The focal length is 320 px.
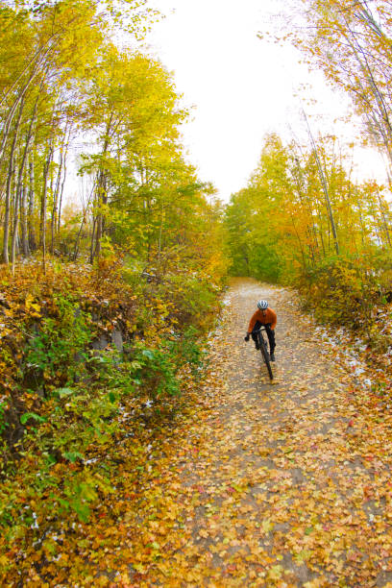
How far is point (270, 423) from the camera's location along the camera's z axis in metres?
5.53

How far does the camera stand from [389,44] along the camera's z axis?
6797 millimetres

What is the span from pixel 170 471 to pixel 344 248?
9791 millimetres

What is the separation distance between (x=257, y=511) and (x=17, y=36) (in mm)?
10158

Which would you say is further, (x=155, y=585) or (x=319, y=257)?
(x=319, y=257)

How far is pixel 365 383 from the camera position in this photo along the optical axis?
6.21 meters

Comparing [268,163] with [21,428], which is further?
[268,163]

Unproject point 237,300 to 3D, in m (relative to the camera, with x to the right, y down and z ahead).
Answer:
(2.40, 0.36, 18.58)

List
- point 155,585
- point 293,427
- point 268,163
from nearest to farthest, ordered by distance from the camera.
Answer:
point 155,585 < point 293,427 < point 268,163

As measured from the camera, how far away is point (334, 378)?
6.77 m

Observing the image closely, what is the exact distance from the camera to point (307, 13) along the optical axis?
7.84 m

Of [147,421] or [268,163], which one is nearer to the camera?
[147,421]

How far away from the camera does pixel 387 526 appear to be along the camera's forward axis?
3.20m

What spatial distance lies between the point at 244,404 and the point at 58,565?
12.9ft

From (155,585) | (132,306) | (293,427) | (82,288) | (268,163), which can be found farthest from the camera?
(268,163)

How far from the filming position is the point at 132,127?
9.96 meters

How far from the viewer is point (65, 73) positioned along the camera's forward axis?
25.8 feet

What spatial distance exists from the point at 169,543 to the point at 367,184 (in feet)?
30.1

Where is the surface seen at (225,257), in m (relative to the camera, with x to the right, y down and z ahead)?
(2.13, -2.69, 23.61)

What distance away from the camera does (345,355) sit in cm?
771

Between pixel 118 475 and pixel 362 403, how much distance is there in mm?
4171

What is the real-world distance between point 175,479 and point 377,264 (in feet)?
23.0

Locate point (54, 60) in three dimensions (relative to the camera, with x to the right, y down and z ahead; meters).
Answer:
(-3.17, -5.23, 7.25)
